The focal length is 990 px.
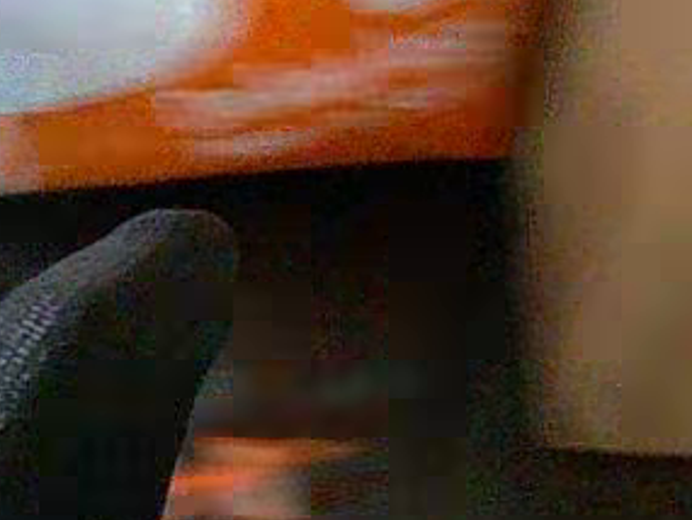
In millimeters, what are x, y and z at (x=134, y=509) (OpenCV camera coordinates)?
(-16, 19, 83)

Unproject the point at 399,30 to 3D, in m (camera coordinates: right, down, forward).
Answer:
(0.015, -0.065, 0.274)

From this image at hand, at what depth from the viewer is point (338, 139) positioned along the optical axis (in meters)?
0.30

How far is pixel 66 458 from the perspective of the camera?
0.07 meters

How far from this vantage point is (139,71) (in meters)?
0.28

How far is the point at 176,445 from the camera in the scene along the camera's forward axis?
0.09m

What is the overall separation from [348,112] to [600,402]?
0.366 feet

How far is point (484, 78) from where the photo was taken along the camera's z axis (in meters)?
0.30

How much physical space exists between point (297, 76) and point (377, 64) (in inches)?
0.91

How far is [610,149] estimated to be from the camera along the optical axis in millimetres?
227

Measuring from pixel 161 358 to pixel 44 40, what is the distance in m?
0.20

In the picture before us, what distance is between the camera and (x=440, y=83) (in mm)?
294

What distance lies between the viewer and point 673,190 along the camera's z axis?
7.96 inches

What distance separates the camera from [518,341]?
30.2 centimetres

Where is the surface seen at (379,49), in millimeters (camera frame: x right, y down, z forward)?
(10, -60, 278)
